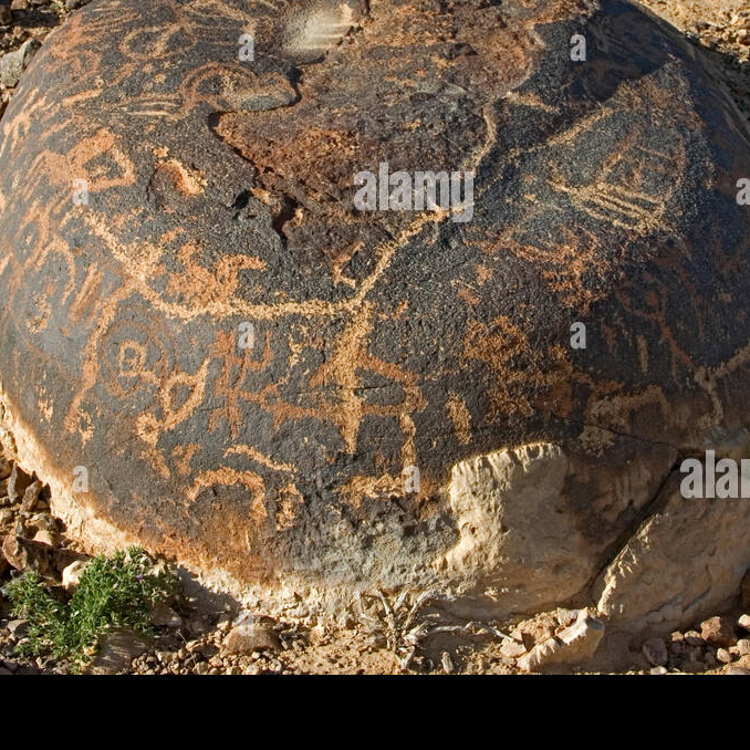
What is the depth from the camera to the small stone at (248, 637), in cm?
377.7
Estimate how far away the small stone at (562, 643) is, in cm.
380.9
